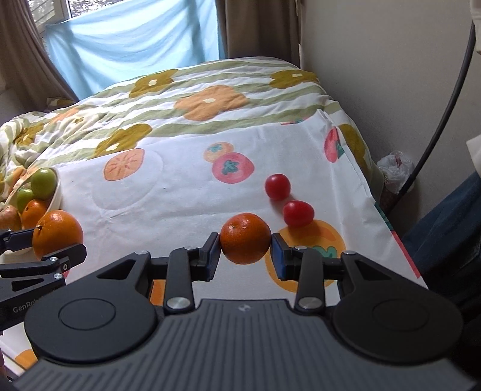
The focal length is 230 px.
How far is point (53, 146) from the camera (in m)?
0.79
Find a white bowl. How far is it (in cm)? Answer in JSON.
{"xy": [56, 200], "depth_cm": 26.1}
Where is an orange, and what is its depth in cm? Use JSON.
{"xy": [244, 234], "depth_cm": 12.5}
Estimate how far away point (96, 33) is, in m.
1.02
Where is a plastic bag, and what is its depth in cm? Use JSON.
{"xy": [396, 167], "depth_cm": 62.9}
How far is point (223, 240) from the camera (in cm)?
12.9
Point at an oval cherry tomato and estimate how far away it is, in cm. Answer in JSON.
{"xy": [278, 185], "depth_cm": 25.5}
